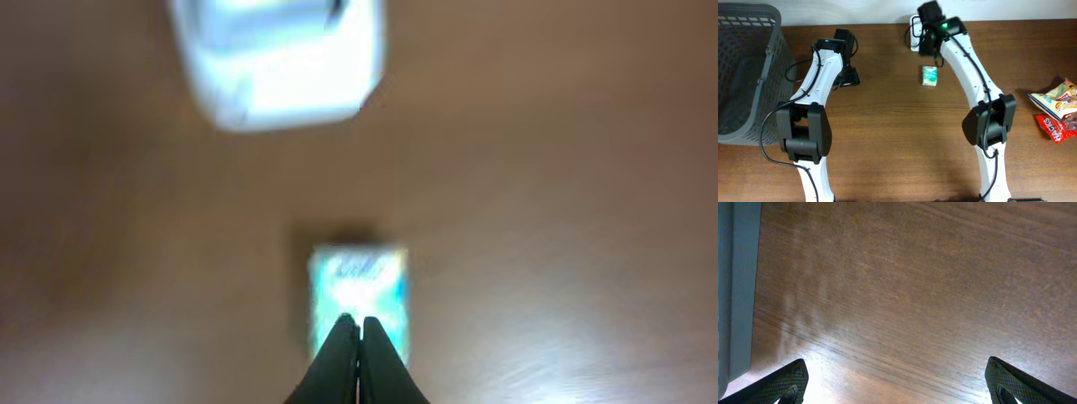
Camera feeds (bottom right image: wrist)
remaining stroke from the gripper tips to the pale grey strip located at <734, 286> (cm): 10.1
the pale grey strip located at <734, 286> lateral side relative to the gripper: left
